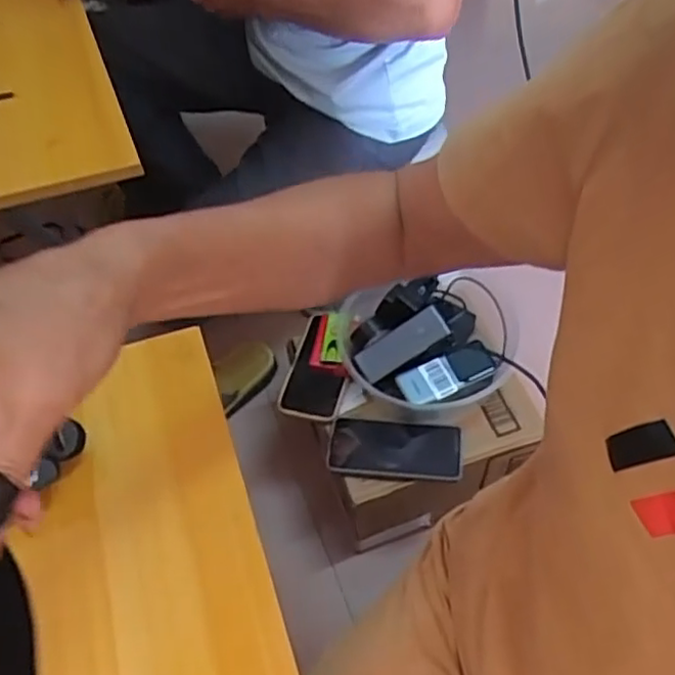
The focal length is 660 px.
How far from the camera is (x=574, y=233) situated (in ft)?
0.894

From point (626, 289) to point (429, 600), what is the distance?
0.303 metres

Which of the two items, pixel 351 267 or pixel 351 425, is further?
pixel 351 425

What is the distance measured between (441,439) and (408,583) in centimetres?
36.5

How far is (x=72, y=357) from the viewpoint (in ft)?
0.749

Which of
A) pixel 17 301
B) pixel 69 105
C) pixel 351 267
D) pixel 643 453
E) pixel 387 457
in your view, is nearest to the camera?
pixel 17 301

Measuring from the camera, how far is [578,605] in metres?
0.299

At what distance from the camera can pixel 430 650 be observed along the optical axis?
443 mm

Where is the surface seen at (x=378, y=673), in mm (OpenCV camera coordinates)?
(27, 211, 413)

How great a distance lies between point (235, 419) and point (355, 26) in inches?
23.91

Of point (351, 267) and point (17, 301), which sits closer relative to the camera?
point (17, 301)

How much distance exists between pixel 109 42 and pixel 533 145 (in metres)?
0.861

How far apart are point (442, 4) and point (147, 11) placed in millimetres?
435

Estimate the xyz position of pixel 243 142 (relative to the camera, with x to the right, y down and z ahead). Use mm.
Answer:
(-154, -326, 1132)

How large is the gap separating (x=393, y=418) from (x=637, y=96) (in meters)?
0.661

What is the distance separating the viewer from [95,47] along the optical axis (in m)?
0.764

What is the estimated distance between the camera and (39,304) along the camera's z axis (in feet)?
0.742

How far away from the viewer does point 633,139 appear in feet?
0.767

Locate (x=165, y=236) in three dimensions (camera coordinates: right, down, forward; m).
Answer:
(-0.067, -0.040, 0.271)

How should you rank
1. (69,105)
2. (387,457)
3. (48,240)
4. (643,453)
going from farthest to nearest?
1. (48,240)
2. (387,457)
3. (69,105)
4. (643,453)

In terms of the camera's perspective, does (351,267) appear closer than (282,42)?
Yes

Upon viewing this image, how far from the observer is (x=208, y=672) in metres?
0.392

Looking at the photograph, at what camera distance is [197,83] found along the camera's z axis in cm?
103.0
